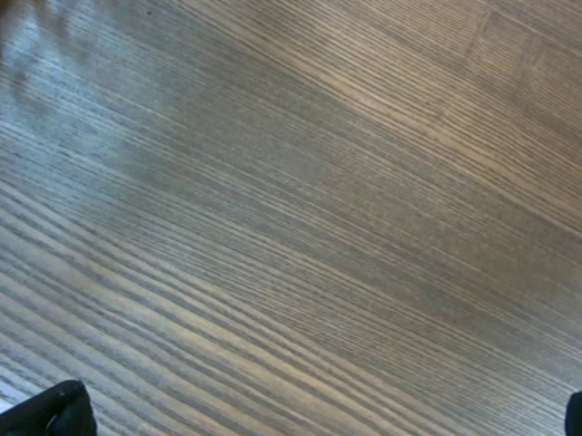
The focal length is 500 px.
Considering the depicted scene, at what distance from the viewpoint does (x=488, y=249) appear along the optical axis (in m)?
0.27

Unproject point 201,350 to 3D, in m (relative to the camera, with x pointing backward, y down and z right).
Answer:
(-0.246, 0.064, -0.042)

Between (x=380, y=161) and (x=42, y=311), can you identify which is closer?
(x=42, y=311)

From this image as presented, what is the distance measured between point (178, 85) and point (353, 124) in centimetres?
9.4

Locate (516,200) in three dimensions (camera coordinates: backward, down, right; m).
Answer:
(-0.276, -0.010, 0.129)

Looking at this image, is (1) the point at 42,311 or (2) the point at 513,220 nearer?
(1) the point at 42,311

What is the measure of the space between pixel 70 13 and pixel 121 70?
40 millimetres

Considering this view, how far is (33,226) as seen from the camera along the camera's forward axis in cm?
25.0

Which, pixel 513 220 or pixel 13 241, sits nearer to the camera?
pixel 13 241

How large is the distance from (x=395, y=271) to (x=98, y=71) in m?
0.18

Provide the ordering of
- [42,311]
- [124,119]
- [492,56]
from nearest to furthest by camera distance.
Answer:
[42,311], [124,119], [492,56]

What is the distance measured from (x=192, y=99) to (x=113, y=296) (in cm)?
10.7

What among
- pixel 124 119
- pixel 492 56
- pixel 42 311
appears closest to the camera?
pixel 42 311

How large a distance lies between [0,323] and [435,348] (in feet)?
0.69

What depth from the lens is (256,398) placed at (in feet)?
0.80

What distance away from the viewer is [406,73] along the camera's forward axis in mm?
284

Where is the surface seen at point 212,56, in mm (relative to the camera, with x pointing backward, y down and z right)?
(-275, -86, -41)

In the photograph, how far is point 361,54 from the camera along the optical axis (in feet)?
0.93

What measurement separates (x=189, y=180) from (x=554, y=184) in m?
0.21

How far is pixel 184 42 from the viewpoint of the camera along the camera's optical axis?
27.5 centimetres

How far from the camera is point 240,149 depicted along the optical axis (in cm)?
26.7

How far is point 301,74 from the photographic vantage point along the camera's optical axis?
27.8 cm

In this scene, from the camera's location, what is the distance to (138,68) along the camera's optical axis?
0.27m
